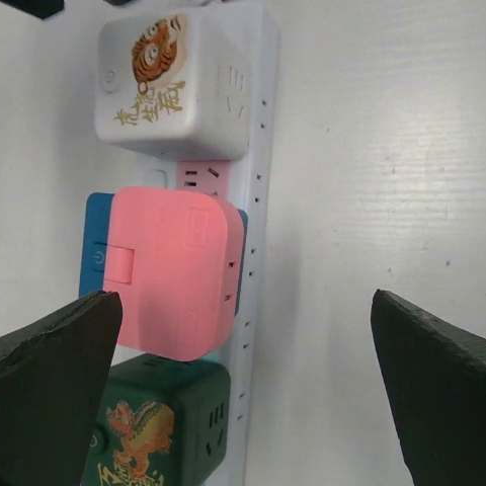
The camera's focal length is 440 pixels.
To shrink the gap between the pink cube @ column 172, row 273 and the blue cube @ column 96, row 248, which way in the picture should the pink cube @ column 172, row 273 be slid, right or left? Answer: Left.
Would shifting the blue cube @ column 96, row 248 to the right, in the camera's view, reduce its clearance from the pink cube @ column 172, row 273? Answer: Yes.
Suppose the image were accidentally flipped horizontally. Would the white power strip @ column 258, row 203 then show up to the right or left of the dark green cube @ column 162, row 425? Answer: Left.
Copying the photo's arrangement of the dark green cube @ column 162, row 425 and the white power strip @ column 258, row 203 onto a shelf, which side would the white power strip @ column 258, row 203 occupy, left or right? Answer: Right.
In a NumPy image array indexed as img[row, col] with row 0 at the top, is the row index of the pink cube @ column 172, row 273 larger than that of the dark green cube @ column 162, row 425? Answer: No.
